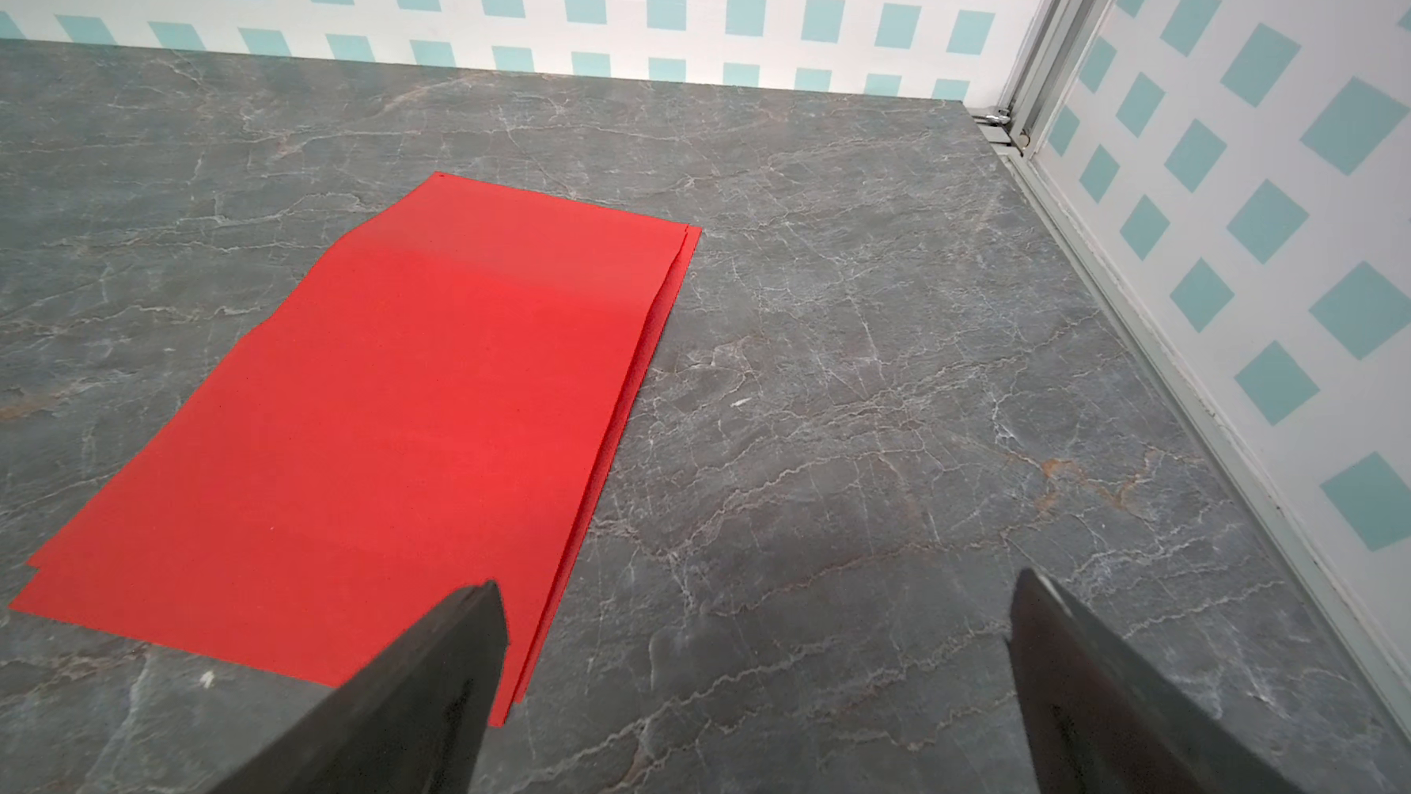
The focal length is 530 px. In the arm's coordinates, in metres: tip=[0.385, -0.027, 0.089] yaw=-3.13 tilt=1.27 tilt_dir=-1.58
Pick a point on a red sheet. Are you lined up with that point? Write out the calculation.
Red sheet: pixel (380, 463)
Where the gripper would land if it went straight down: (724, 738)
Gap right in the picture ≈ -0.128 m
Gap up in the picture ≈ 0.072 m
Picture right, in the arm's axes = (cos(yaw), sin(yaw)) = (cos(-3.13), sin(-3.13)) = (-1.000, -0.012)
Picture up, in the arm's axes = (-sin(yaw), cos(yaw)) = (0.012, -1.000)
Move = gap right × picture right + gap up × picture up = -0.128 × (-1.000, -0.012) + 0.072 × (0.012, -1.000) = (0.129, -0.070) m
Goal = tip + move = (0.385, -0.027) + (0.129, -0.070) = (0.514, -0.097) m
Distance to move = √(0.129² + (-0.070)²) = 0.147 m
Lined up (within 0.02 m)? 0.147 ≥ 0.02, so no
